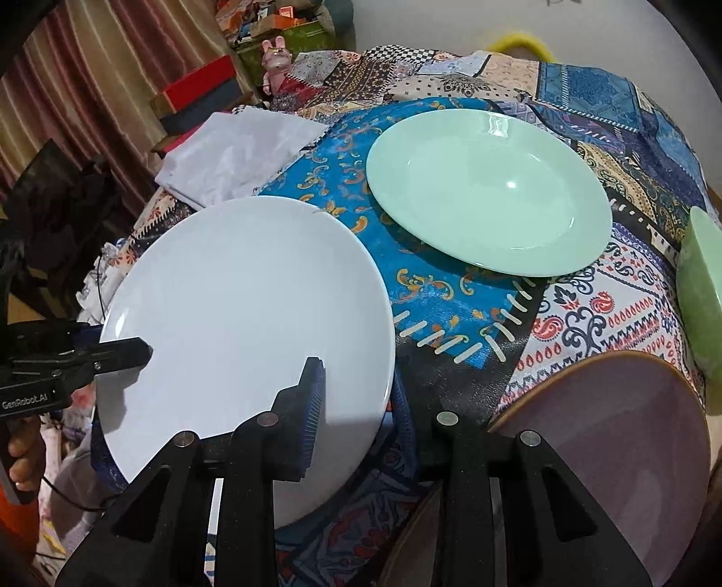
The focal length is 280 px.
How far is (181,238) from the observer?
6.22 inches

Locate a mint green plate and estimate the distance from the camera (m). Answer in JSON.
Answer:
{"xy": [487, 190], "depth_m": 0.166}

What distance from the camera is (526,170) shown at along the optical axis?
17.0cm

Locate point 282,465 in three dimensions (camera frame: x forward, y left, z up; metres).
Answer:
(0.062, 0.019, -0.043)

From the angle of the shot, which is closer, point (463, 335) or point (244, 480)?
point (244, 480)

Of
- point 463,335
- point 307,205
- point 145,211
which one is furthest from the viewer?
point 145,211

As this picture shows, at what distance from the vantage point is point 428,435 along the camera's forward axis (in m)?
0.072

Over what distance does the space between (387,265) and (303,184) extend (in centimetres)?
9.2

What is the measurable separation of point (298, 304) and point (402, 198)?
0.089 meters

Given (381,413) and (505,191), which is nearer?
(381,413)

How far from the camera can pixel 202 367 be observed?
138 millimetres

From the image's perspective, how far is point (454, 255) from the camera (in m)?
0.130

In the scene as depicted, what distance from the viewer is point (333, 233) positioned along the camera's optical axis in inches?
5.47

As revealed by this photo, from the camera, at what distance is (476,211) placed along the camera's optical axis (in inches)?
6.18

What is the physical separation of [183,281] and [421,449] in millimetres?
165

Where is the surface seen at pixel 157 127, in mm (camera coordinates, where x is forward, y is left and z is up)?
(925, 974, 857)

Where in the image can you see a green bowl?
(699, 289)

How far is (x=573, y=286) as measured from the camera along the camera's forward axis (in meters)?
0.115

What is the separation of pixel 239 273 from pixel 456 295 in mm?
121

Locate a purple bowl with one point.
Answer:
[622,429]
